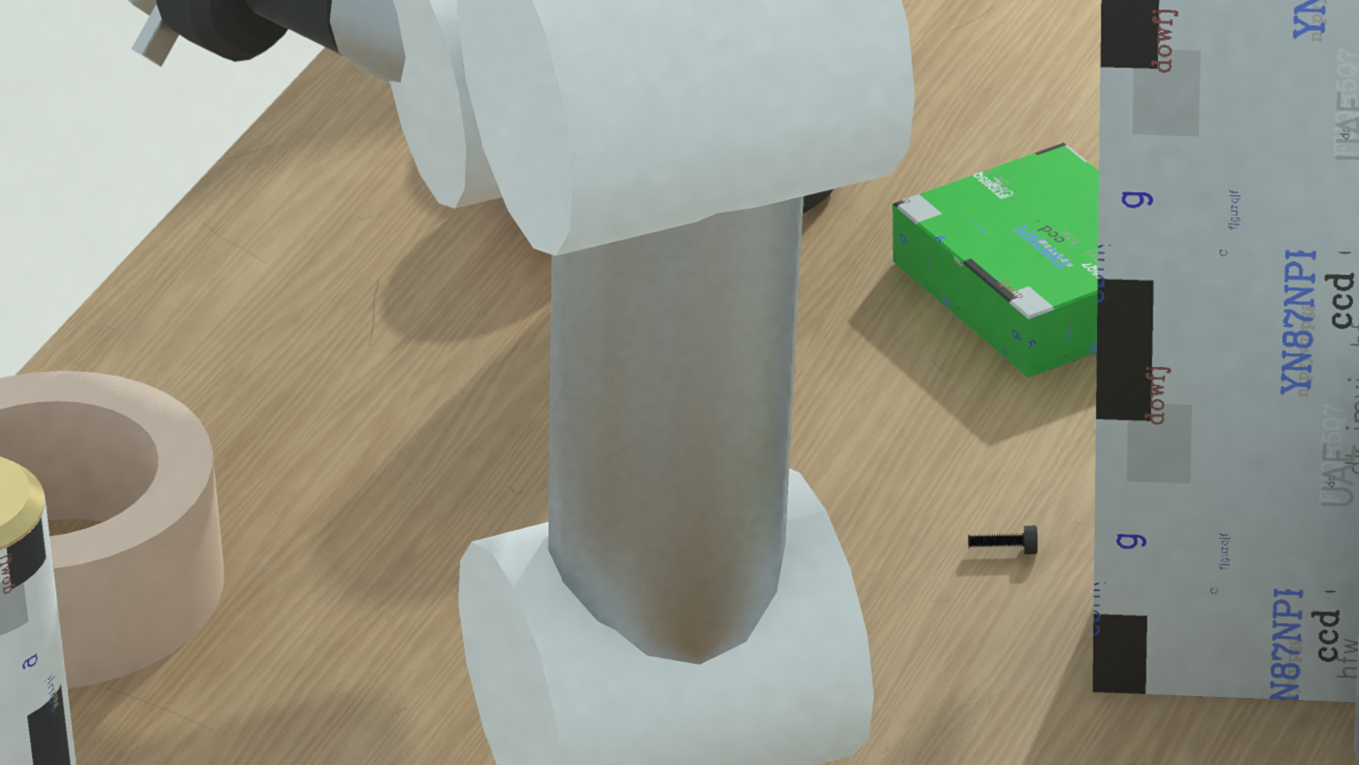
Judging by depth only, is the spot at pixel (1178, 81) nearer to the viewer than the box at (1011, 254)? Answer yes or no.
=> yes
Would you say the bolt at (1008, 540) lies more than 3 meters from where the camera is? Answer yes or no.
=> no
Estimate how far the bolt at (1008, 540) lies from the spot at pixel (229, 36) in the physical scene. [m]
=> 0.31 meters
